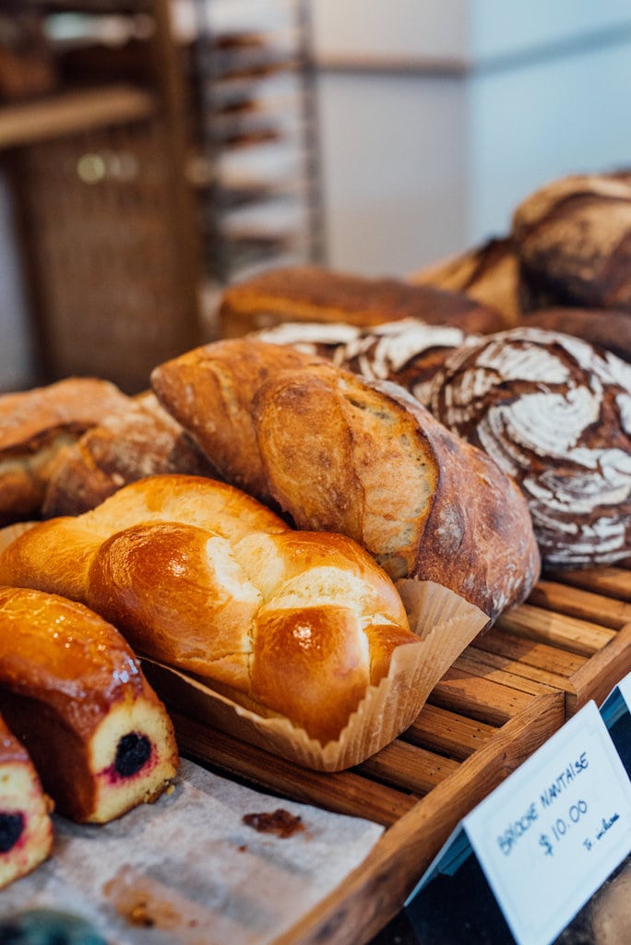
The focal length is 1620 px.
The object referred to as the crumb on paper at pixel (275, 822) is roughly 1.3 inches long.
The depth of the crumb on paper at pixel (275, 822) is 33.5 inches.
